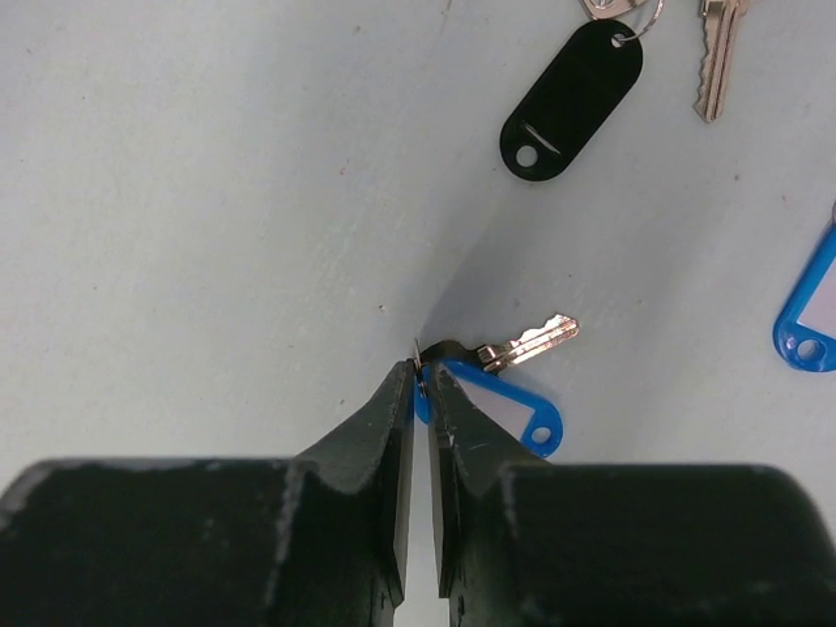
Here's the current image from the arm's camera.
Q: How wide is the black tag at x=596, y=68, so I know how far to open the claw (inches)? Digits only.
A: 0.8
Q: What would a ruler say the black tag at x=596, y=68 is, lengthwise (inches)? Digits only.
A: 1.9
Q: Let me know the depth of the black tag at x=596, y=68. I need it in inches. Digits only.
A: 5.5
